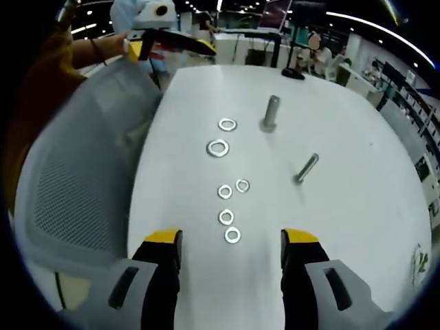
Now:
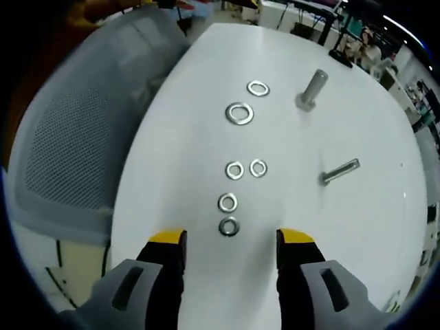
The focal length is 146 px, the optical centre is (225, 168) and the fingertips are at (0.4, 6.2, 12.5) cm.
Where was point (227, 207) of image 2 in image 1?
[226, 221]
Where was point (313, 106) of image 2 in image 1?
[275, 126]
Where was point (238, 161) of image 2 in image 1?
[226, 184]
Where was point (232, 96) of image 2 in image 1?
[207, 135]
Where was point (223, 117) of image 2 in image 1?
[205, 153]
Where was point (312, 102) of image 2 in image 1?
[273, 124]
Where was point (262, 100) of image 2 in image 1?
[233, 133]
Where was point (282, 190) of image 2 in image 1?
[266, 197]
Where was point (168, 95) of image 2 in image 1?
[155, 144]
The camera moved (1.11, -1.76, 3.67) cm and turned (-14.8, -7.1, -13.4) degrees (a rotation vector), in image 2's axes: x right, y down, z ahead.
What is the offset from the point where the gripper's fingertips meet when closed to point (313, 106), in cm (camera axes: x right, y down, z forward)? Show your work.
Match in image 1: (275, 126)
Lens distortion: too large to triangulate
Depth ≈ 17.4 cm
Right of the camera ≈ 13.1 cm
Down from the camera ≈ -9.2 cm
From the fingertips = (right, down, depth) - fingertips = (13.1, -9.2, 17.4) - (0.4, 6.2, 12.5) = (12.7, -15.4, 4.9) cm
Would the fingertips close on that exact spot? no
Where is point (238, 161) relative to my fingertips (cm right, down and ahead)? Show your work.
Match in image 1: (226, 184)
Lens distortion: small
Corrected for the turn = (226, 184) rotated by (14.8, 7.1, 13.4) degrees = (245, 148)
Disparity in y = 148 - 161 = -13 px
Pixels from centre = 148 - 168 = -20 px
Depth = (focal length · move down - pixels from centre · move ahead) / disparity = (146 · (-1.76) - (-20) · 3.67) / (-13) = (-256.96 - (-73.4)) / (-13) = -183.56 / (-13) = 14.1 cm
Right of the camera = (x - centre x) · depth / focal length = (238 - 225) · 14.1 / 146 = 1.3 cm
Down from the camera = (y - centre y) · depth / focal length = (161 - 168) · 14.1 / 146 = -0.7 cm
From the fingertips = (right, down, depth) - fingertips = (1.3, -0.7, 14.1) - (0.4, 6.2, 12.5) = (0.9, -6.9, 1.6) cm
Would the fingertips close on that exact spot? no
